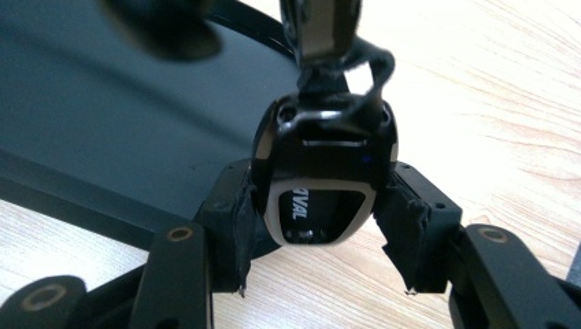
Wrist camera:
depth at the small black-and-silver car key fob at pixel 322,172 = 0.084 m
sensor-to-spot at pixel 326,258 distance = 0.207 m
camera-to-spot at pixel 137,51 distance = 0.196 m
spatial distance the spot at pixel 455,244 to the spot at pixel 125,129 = 0.198 m
